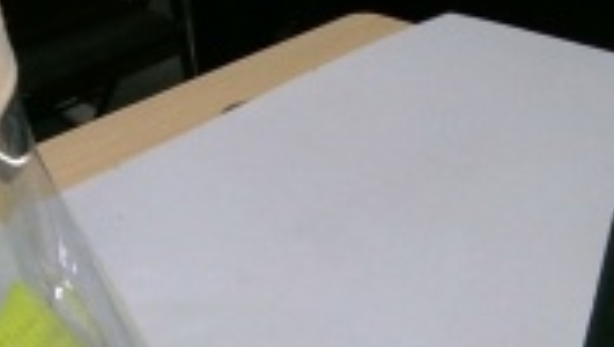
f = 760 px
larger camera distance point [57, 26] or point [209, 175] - point [57, 26]
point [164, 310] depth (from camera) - 15 inches
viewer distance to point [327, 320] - 15 inches
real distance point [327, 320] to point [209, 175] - 6 inches
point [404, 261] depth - 17 inches
